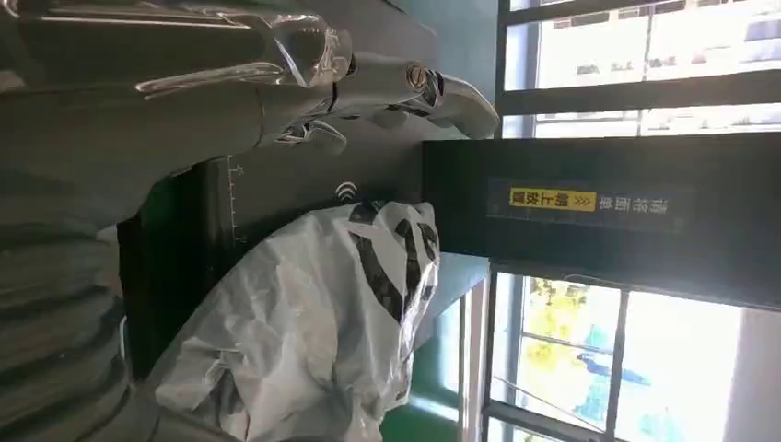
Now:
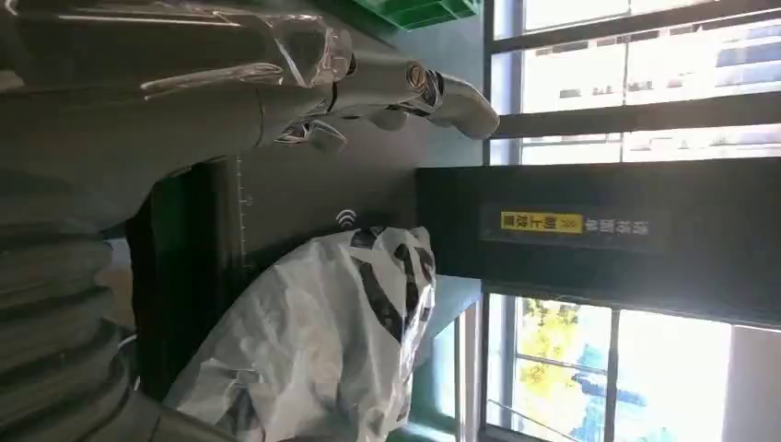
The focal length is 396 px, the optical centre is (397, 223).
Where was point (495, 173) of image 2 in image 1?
[505, 147]
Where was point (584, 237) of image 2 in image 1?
[597, 215]
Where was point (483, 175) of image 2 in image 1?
[493, 149]
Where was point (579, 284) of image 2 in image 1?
[591, 264]
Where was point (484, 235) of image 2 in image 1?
[492, 211]
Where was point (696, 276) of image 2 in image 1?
[716, 259]
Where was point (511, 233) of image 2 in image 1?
[520, 210]
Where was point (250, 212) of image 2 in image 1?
[240, 182]
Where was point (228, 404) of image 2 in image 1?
[211, 386]
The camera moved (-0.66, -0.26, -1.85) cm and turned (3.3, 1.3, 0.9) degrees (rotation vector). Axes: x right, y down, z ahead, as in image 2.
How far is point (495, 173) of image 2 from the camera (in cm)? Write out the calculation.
In image 1: (505, 147)
Lens distortion: small
With the camera's turn undone = (505, 147) rotated by (-3.3, -1.3, -0.9) degrees = (493, 169)
Shift in y = 169 - 173 = -4 px, too small to triangulate
Depth by eye: about 47.0 cm
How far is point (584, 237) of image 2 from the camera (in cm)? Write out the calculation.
In image 1: (597, 215)
Lens distortion: small
With the camera's turn undone = (597, 215) rotated by (-3.3, -1.3, -0.9) degrees = (586, 235)
Shift in x = 586 - 584 = 2 px, too small to triangulate
Depth by eye: about 42.6 cm
